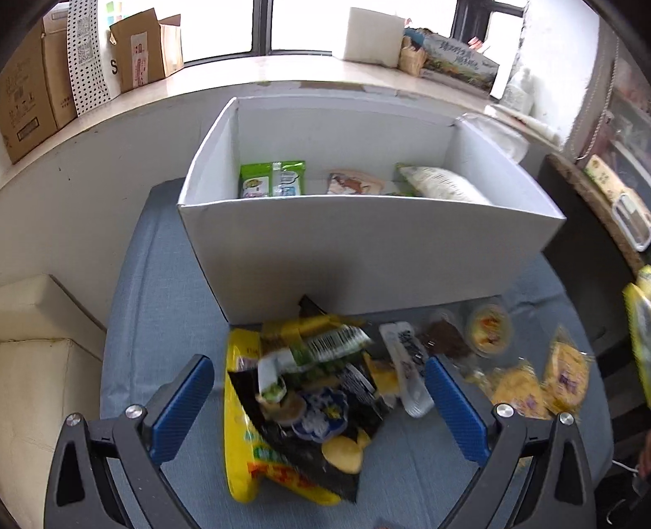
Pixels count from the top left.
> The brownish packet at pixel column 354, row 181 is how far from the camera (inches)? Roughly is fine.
12
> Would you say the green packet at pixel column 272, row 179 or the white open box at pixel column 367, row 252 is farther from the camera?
green packet
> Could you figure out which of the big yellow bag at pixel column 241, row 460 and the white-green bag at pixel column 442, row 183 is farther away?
white-green bag
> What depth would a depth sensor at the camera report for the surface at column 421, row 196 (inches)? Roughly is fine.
11
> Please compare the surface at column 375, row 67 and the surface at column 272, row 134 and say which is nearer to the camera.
surface at column 272, row 134
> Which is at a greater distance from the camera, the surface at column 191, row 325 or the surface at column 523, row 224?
surface at column 191, row 325
